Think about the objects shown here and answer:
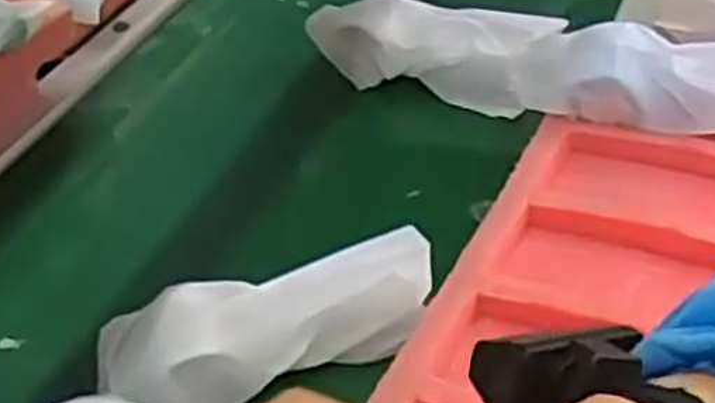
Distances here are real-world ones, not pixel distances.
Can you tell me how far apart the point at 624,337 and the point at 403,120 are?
425 mm

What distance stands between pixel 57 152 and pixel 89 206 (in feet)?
0.172

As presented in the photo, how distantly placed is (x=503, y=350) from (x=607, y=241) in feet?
0.772

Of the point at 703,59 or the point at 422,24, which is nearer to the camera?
the point at 703,59

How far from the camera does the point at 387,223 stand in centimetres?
79.6

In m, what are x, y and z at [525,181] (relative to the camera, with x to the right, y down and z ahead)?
(0.106, -0.013, 0.617)

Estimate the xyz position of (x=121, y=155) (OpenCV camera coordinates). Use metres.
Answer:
(-0.207, -0.040, 0.859)

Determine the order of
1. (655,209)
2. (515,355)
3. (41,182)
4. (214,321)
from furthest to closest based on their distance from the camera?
1. (41,182)
2. (655,209)
3. (214,321)
4. (515,355)

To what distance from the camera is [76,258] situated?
0.828 meters

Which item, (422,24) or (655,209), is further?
(422,24)

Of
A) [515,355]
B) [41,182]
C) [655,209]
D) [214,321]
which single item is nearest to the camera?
[515,355]

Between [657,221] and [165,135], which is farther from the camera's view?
[165,135]

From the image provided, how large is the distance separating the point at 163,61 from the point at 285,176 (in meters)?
0.192

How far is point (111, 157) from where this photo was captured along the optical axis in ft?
2.804

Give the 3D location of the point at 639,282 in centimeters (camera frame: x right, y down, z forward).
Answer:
(16.3, 4.7, 56.3)

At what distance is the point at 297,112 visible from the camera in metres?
0.787

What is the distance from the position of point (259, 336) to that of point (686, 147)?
0.301 meters

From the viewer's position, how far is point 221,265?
778 millimetres

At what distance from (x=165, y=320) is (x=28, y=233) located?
1.036 ft

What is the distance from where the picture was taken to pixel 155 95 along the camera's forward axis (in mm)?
868

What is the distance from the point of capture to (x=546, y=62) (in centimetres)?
66.4

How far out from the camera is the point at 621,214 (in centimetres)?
58.0

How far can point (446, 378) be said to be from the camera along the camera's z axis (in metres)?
0.498
